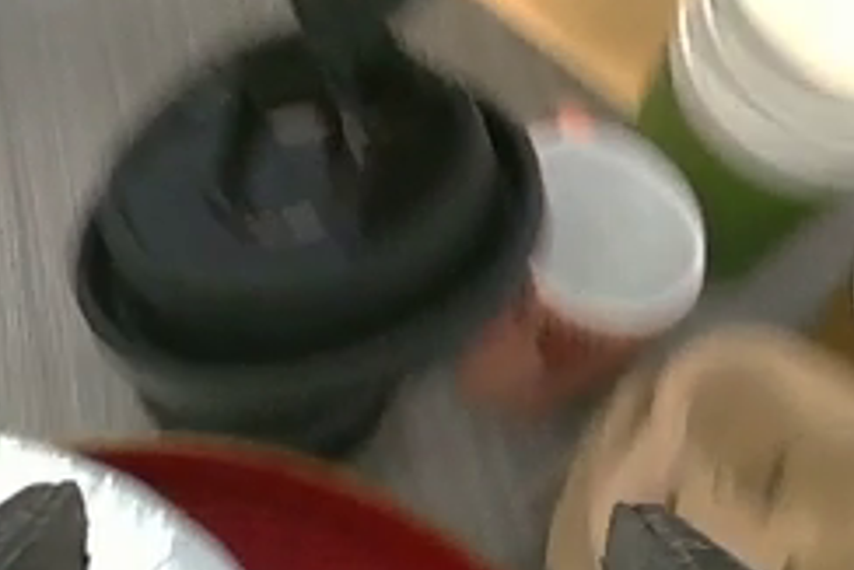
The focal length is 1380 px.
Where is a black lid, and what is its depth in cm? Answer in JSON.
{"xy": [299, 201], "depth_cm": 24.3}
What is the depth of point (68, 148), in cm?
48.3
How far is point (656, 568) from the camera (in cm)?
12.7
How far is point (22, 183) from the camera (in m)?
0.471
